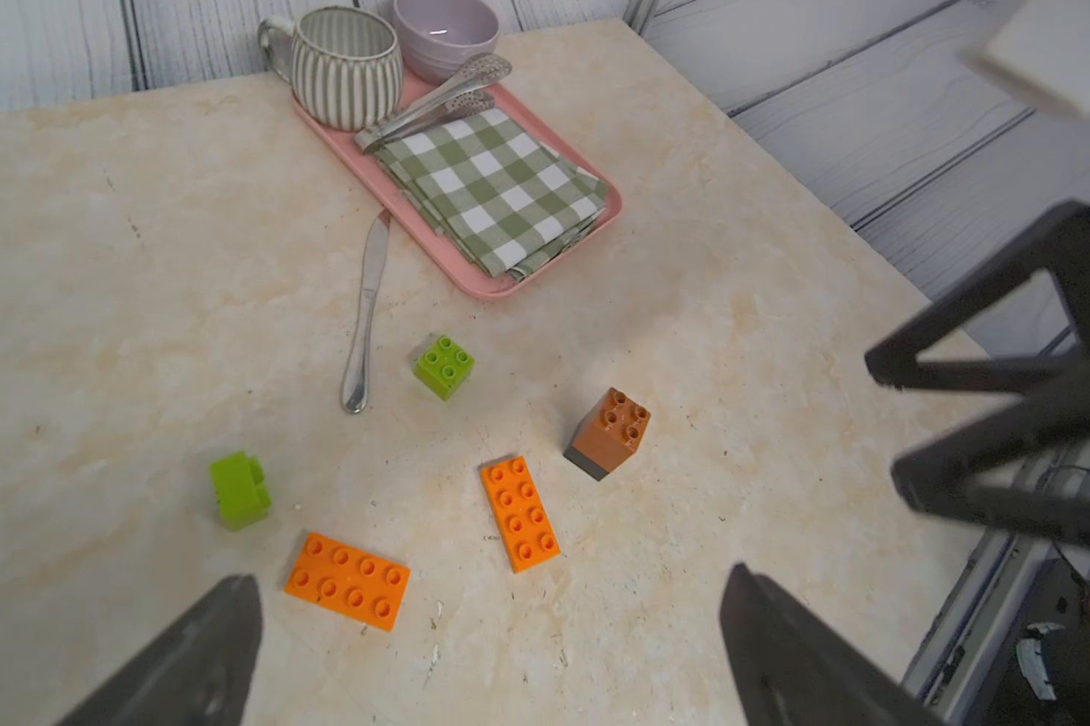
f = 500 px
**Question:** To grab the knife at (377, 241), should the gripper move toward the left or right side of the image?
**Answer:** Left.

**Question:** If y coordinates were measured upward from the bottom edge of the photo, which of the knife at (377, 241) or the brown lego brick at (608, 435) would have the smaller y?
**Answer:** The brown lego brick.

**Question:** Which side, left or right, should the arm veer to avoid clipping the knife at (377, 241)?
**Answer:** Right.

